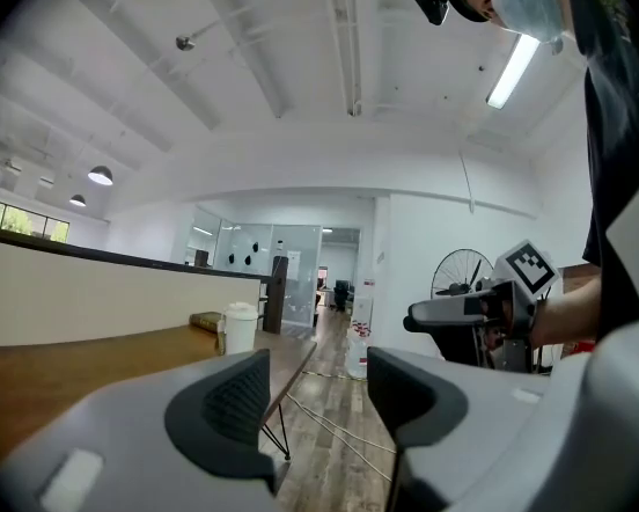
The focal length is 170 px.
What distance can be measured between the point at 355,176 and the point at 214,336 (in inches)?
81.09

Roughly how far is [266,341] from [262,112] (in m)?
3.263

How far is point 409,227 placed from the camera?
1.777 m

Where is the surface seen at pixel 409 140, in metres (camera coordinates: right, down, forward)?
(1.175, -1.559, 1.954)

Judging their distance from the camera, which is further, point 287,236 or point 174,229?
point 287,236

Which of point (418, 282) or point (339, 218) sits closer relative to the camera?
point (418, 282)

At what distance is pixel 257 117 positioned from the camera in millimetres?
2460

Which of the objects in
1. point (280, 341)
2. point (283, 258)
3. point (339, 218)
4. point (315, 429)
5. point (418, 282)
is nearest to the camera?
point (280, 341)

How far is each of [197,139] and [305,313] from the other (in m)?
4.364

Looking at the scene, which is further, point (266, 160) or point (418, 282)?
point (266, 160)

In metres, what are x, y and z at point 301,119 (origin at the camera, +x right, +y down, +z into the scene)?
(-0.296, -2.147, 2.389)

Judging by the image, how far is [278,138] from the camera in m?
2.360

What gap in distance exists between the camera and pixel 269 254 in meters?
4.155

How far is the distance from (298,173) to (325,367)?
2451 millimetres

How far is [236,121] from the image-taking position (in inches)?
100.23

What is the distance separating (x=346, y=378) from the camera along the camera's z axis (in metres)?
1.656

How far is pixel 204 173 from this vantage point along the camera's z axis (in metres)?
2.559

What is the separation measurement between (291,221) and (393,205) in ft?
9.010

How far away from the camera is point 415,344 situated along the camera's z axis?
5.081ft

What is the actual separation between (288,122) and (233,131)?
1077 mm

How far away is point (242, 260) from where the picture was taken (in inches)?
168.11

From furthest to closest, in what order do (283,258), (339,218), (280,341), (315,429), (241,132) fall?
(339,218) → (241,132) → (283,258) → (315,429) → (280,341)

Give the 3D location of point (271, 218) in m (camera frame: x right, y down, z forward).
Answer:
(-1.197, -0.945, 4.268)
